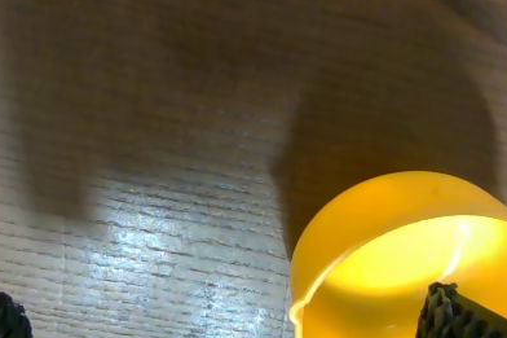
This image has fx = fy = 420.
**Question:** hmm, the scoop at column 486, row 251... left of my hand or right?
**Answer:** From what I can see, right.

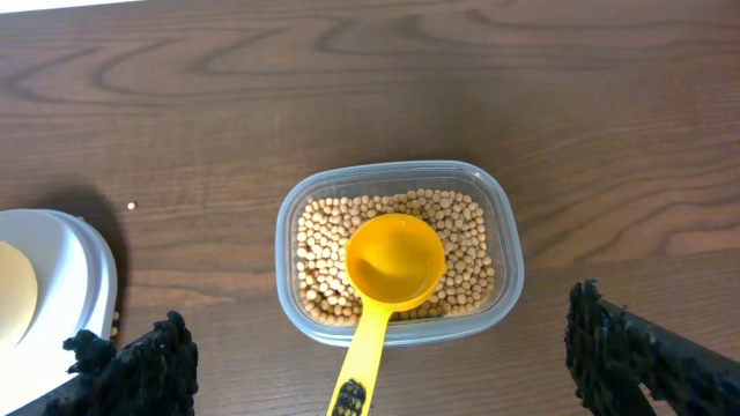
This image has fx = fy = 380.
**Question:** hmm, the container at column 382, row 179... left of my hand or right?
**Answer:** From what I can see, right.

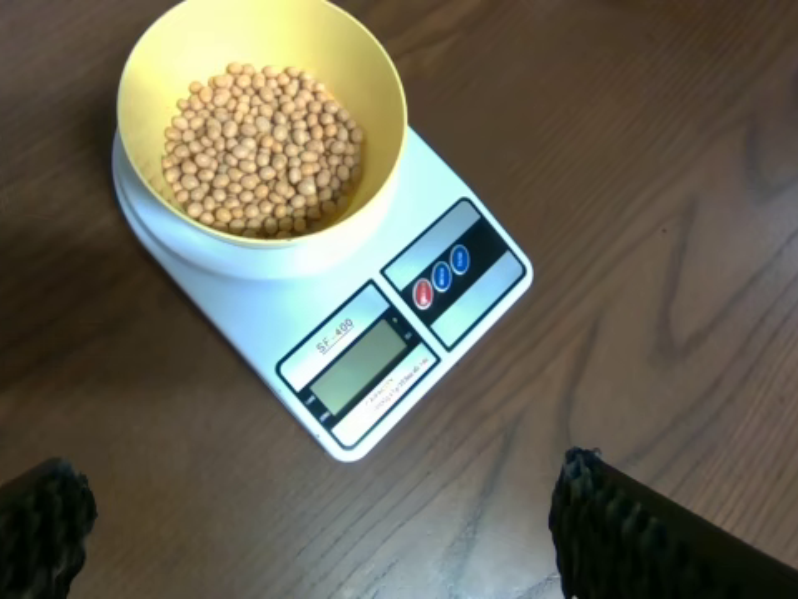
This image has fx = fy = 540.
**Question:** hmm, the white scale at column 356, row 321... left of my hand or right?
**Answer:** From what I can see, right.

